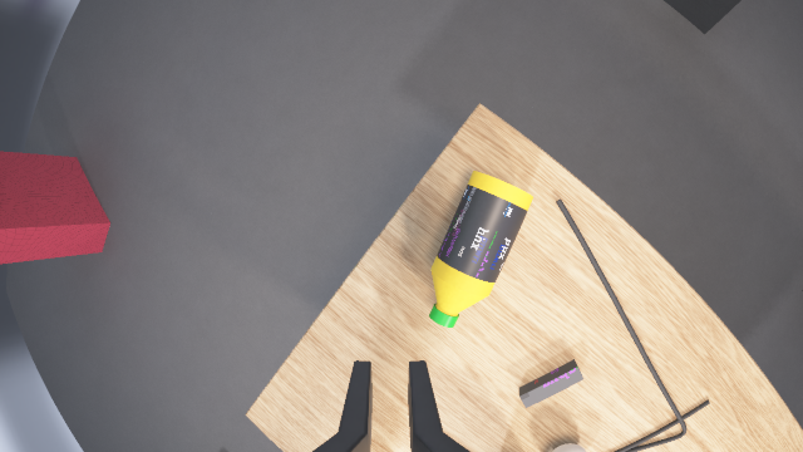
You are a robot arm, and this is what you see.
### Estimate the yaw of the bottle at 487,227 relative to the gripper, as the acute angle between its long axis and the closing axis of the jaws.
67°

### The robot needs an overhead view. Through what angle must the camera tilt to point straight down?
15°

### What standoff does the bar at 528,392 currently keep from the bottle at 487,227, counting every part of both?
11.8 cm

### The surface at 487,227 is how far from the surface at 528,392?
20.2 cm

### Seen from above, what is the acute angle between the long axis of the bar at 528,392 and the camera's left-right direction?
32°

